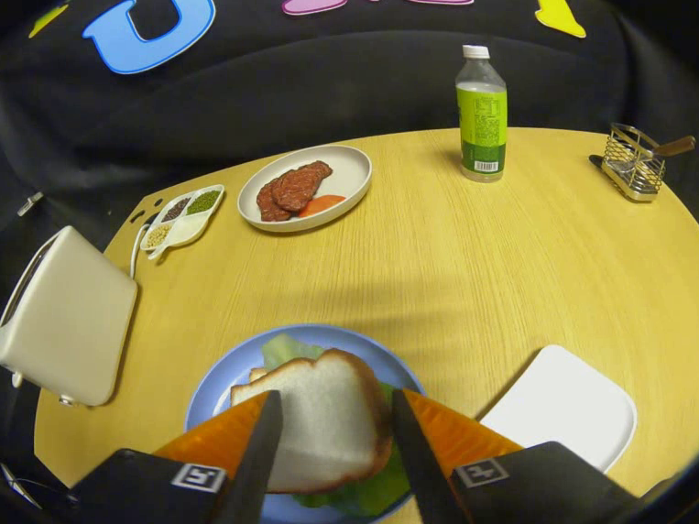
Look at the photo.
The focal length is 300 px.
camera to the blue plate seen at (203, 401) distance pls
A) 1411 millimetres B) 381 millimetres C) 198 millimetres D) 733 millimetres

C)

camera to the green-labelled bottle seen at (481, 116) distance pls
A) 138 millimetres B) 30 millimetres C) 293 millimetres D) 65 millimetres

C)

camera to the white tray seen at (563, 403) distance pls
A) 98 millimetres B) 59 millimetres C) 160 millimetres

C)

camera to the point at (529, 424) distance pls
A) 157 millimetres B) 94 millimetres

A)

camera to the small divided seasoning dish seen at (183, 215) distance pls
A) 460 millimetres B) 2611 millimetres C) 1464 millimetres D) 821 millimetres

A)

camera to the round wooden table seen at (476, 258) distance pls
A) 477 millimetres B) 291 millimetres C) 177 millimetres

B)

